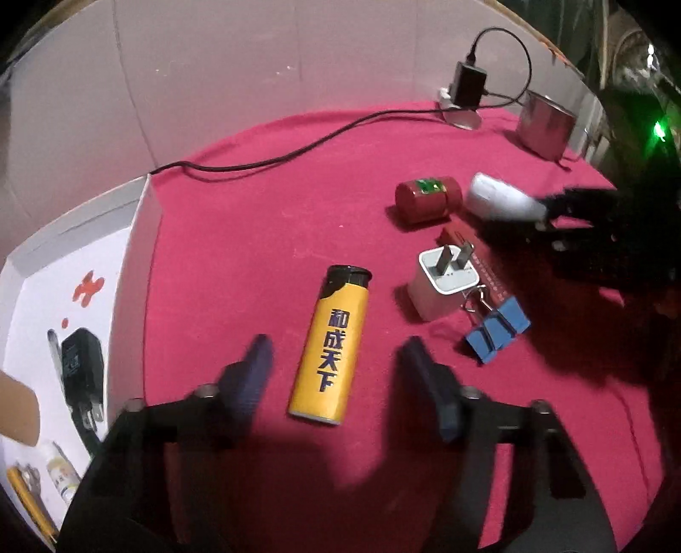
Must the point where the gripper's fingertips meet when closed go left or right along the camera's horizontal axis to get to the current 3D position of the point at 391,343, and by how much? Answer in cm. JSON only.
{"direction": "right", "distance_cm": 2.7}

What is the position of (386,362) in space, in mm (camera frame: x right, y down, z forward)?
(24, 40, 118)

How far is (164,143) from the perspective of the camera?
219 millimetres

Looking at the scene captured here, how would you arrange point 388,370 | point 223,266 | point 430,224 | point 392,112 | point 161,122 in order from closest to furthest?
point 388,370, point 223,266, point 430,224, point 161,122, point 392,112

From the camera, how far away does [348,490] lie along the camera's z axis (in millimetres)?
83

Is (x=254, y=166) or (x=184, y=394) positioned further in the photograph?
(x=254, y=166)

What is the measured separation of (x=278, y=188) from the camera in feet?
0.647

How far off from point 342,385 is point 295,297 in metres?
0.056

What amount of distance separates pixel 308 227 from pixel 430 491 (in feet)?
0.543

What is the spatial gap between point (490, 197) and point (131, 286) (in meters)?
0.230

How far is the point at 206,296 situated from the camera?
0.139 meters

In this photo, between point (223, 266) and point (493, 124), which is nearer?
point (223, 266)

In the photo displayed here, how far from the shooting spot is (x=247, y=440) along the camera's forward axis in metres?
0.095

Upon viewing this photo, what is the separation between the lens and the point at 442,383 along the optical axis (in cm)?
7.9

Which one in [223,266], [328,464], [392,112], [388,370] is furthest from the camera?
[392,112]

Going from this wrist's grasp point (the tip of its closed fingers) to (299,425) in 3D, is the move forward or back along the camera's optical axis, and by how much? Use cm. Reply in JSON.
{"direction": "back", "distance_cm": 3.0}

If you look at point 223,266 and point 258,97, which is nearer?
point 223,266

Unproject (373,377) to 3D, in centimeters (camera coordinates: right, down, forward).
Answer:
(1.7, 4.5, 11.4)

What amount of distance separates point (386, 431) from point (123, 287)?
0.146m

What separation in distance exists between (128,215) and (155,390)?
15.8 cm

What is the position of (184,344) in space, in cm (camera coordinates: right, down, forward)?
(-8.2, 3.6, 12.1)

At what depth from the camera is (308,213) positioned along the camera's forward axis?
0.178 meters

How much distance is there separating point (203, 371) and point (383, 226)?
0.140m

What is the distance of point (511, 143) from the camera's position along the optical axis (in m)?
0.278

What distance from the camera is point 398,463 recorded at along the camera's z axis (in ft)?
0.293

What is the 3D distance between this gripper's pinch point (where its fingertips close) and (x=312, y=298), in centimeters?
2.9

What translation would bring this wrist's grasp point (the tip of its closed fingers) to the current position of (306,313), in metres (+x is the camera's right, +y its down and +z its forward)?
(-0.015, -0.017, 0.003)
